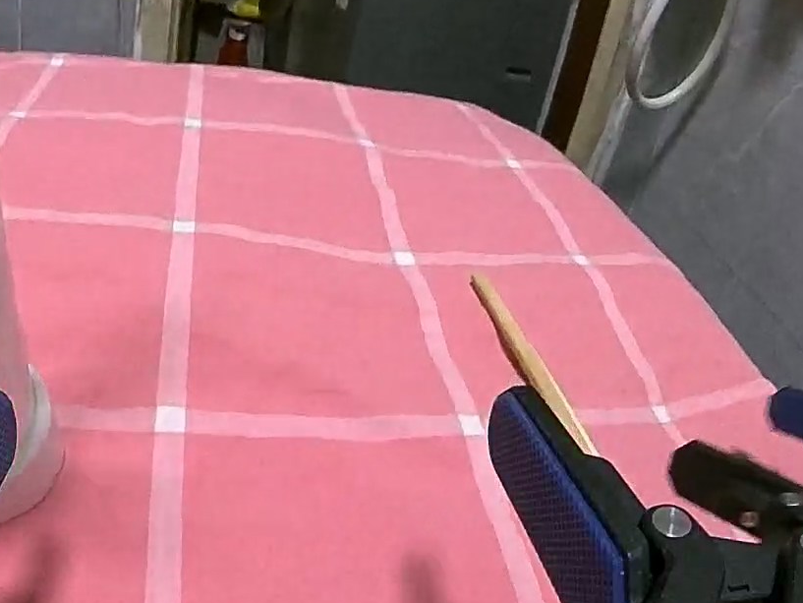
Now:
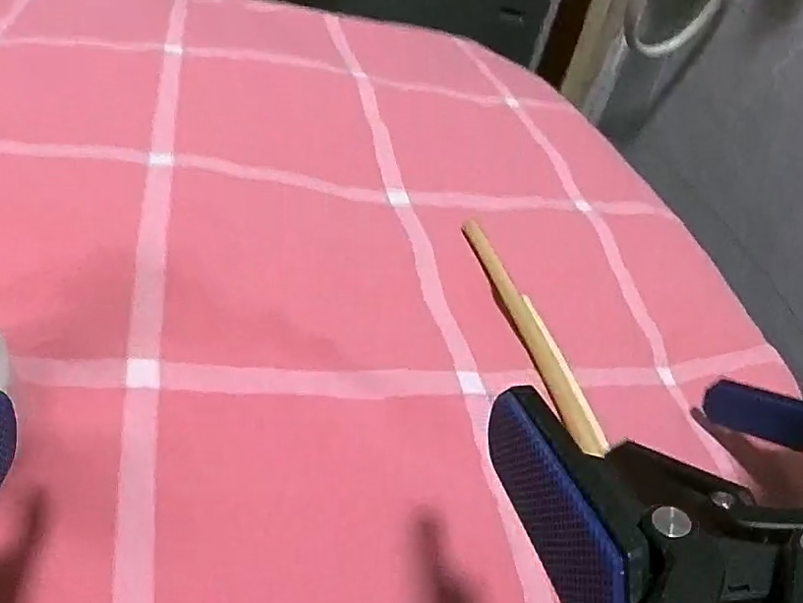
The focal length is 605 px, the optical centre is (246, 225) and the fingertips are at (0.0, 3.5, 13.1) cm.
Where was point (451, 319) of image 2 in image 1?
[454, 368]
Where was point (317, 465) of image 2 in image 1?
[329, 502]
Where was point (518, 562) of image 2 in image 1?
[517, 588]
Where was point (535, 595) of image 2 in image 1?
out of view
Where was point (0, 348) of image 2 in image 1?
[43, 397]
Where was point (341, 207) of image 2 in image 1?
[350, 268]
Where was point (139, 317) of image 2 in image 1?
[166, 369]
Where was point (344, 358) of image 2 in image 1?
[353, 405]
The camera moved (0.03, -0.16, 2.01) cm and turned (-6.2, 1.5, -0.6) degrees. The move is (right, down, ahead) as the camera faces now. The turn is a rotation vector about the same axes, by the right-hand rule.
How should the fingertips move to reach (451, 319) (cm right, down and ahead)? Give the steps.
Match in image 1: (454, 368)
Lens distortion: too large to triangulate
Estimated depth ≈ 21.2 cm
Right of the camera ≈ 7.5 cm
Down from the camera ≈ 3.5 cm
Offset = (right, down, depth) - fingertips = (7.5, 3.5, 21.2) - (0.0, 3.5, 13.1) = (7.5, 0.0, 8.1) cm
Between the fingers? no
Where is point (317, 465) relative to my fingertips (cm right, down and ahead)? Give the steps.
Match in image 1: (329, 502)
Lens distortion: too large to triangulate
Estimated depth ≈ 15.9 cm
Right of the camera ≈ 2.0 cm
Down from the camera ≈ 6.7 cm
Offset = (right, down, depth) - fingertips = (2.0, 6.7, 15.9) - (0.0, 3.5, 13.1) = (2.0, 3.2, 2.8) cm
Between the fingers? no
